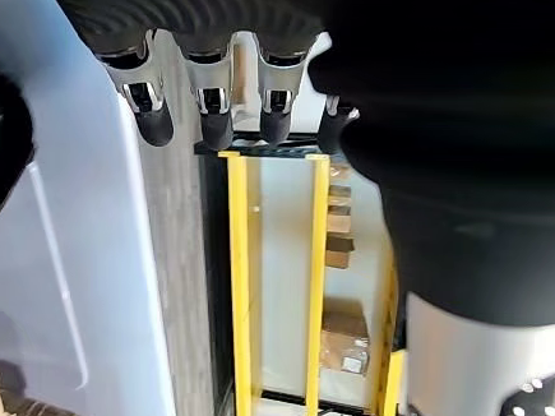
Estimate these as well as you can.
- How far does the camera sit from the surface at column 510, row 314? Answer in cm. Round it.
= 6
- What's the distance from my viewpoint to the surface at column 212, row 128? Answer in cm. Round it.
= 17
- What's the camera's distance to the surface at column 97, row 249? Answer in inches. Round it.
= 12
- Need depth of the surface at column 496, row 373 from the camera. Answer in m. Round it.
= 0.07
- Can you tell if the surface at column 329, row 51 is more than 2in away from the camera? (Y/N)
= Y
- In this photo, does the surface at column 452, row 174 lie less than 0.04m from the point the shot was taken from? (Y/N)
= N
